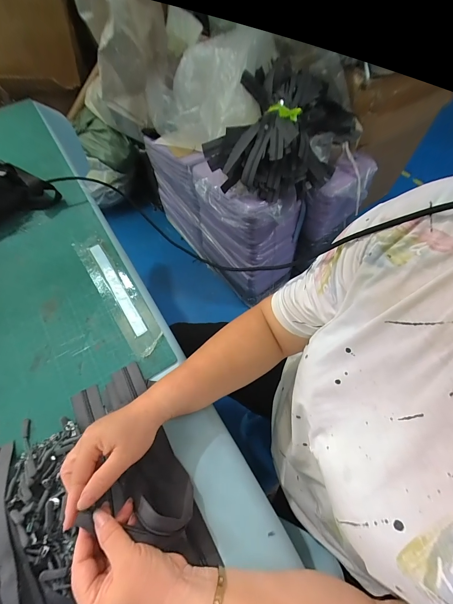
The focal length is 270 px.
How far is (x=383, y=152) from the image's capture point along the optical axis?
1059 mm

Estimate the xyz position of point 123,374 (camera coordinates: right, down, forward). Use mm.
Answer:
(-154, 108, 410)

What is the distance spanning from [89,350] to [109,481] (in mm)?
207

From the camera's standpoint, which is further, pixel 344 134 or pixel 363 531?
pixel 344 134

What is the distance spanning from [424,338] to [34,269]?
0.60 metres

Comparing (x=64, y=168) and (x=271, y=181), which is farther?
(x=271, y=181)

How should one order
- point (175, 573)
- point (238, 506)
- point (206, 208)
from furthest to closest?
1. point (206, 208)
2. point (238, 506)
3. point (175, 573)

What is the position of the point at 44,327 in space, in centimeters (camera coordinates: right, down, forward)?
(-30.1, 4.3, 45.3)

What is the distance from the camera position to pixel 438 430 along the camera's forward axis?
7.99 inches

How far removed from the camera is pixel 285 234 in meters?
1.08

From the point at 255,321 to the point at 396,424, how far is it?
0.21m

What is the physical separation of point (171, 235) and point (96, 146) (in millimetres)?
534

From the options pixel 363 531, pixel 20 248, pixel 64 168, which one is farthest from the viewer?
pixel 64 168

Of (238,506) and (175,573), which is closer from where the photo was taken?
(175,573)

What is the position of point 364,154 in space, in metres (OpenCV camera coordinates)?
(0.512, -0.549, 1.017)

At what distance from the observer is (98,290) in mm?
477

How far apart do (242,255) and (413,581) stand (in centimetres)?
96.0

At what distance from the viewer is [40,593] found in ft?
0.95

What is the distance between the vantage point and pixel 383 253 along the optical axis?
0.25 m

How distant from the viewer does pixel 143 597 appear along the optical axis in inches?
9.03

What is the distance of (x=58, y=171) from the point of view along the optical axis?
651mm

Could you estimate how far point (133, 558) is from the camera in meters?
0.24

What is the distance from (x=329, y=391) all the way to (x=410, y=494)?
0.10 metres
